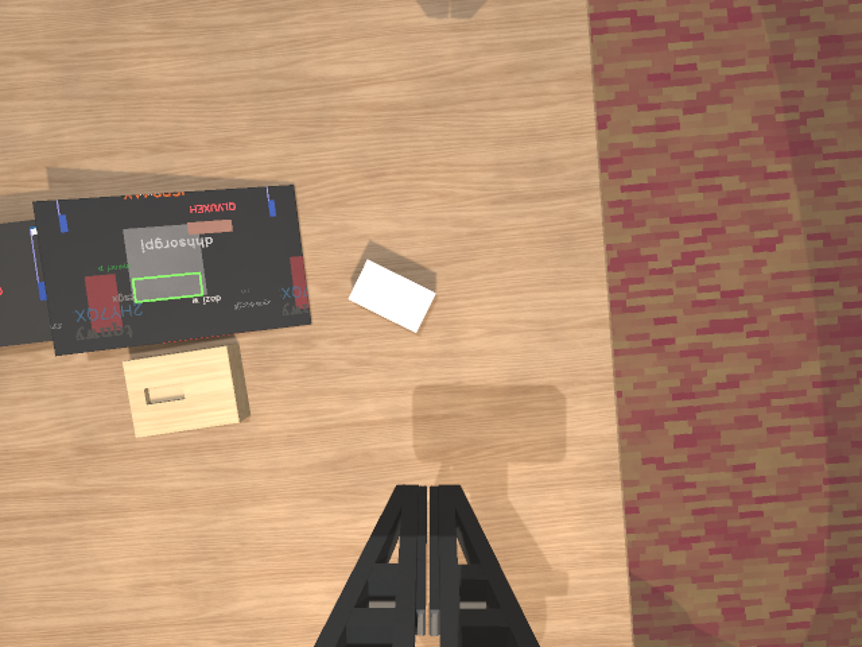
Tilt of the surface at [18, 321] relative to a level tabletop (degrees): 0
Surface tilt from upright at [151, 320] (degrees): 74
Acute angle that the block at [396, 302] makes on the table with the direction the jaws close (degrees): 26
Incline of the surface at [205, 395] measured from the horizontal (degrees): 0
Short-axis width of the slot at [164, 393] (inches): 0.4
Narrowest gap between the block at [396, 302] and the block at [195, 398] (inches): 3.5
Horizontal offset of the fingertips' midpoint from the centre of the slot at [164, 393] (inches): 7.2
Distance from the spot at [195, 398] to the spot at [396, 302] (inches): 5.9
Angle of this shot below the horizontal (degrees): 87
